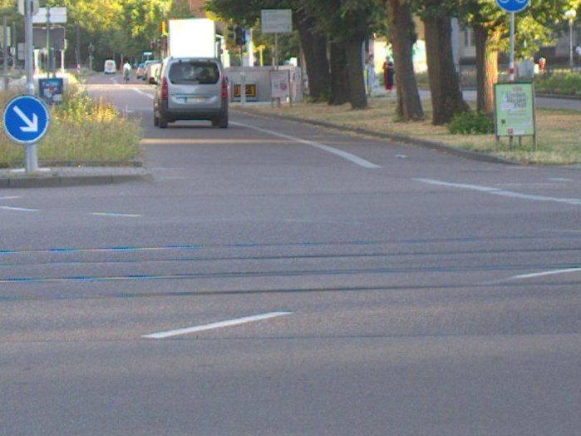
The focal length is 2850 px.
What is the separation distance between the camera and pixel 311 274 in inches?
776

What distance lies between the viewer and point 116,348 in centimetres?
1522

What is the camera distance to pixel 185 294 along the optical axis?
1842 cm

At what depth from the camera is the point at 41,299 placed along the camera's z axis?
1846 centimetres

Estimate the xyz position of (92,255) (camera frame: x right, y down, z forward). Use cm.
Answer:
(-154, 29, 2219)

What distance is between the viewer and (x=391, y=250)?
22177 mm

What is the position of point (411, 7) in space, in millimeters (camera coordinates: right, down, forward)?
(2988, -5154, 70425)

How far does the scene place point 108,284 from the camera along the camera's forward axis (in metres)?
19.3

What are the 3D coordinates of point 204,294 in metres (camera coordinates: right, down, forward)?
(-0.55, 0.49, 18.33)

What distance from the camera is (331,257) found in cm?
2147

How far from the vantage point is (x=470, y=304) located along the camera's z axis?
17.4 m

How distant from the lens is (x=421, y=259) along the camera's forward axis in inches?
821
